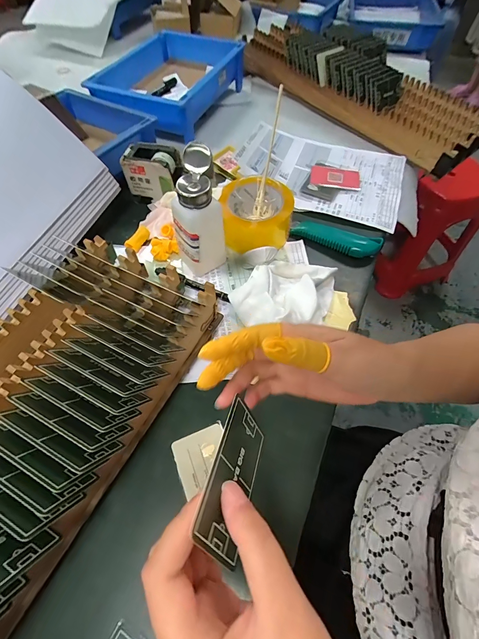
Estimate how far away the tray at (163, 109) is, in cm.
63.6
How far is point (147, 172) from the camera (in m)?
0.45
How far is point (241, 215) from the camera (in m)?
0.42
